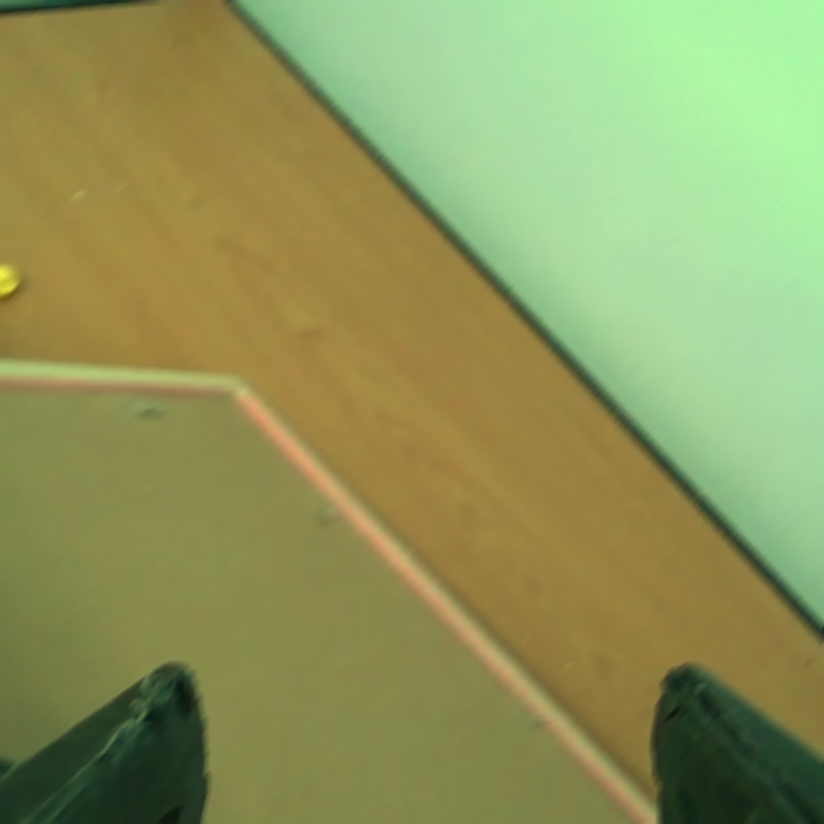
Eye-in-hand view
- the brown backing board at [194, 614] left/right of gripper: left
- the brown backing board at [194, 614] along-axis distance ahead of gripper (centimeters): 23.1
